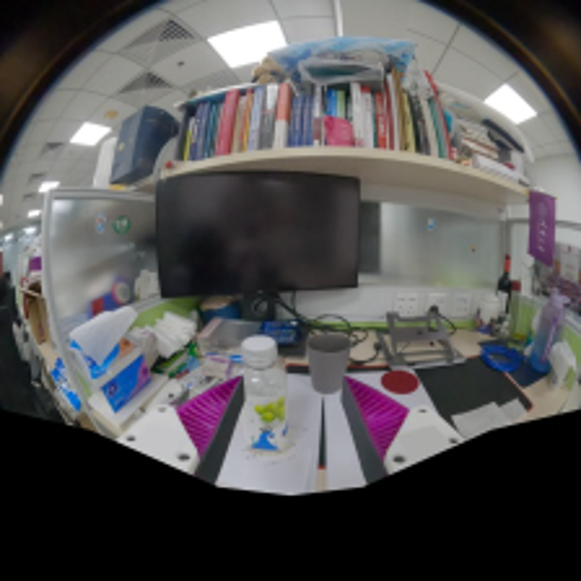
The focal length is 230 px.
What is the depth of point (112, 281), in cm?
39.5
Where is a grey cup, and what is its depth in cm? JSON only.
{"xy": [328, 354], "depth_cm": 36.4}
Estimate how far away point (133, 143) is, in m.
0.40
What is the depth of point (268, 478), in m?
0.21
